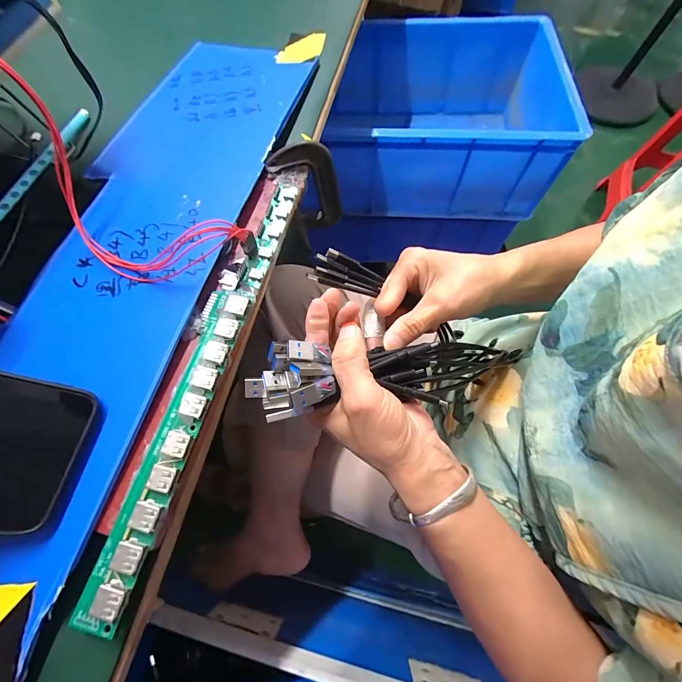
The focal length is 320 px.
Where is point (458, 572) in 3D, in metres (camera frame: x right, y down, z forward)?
(0.070, 0.137, 0.189)

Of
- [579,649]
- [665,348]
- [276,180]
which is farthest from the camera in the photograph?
[276,180]

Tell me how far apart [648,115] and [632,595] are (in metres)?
2.116

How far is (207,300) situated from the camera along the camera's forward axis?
9.06 inches

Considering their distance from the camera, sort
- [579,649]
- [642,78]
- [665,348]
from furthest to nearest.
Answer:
[642,78] → [579,649] → [665,348]

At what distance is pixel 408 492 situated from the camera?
0.191 m

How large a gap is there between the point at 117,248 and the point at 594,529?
0.366 metres

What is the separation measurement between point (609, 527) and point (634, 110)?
2.083m

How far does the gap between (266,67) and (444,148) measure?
29.4cm

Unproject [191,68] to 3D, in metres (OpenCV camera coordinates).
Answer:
(-0.160, -0.292, 0.342)

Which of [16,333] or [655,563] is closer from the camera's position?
[655,563]

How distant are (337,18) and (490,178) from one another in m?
0.385

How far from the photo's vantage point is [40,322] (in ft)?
0.728

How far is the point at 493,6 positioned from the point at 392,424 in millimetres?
2273

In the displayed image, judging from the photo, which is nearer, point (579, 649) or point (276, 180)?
point (579, 649)

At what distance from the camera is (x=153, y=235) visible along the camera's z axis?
0.802 feet

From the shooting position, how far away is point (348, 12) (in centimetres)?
57.2

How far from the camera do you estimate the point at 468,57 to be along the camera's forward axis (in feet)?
2.287

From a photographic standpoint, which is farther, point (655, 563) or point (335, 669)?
point (335, 669)

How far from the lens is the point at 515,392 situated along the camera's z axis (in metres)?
0.314

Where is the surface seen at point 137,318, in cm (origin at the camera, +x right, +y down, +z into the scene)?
(-14.1, -1.5, 22.1)

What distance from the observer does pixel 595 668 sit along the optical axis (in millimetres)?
179

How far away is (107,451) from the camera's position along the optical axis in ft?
0.624
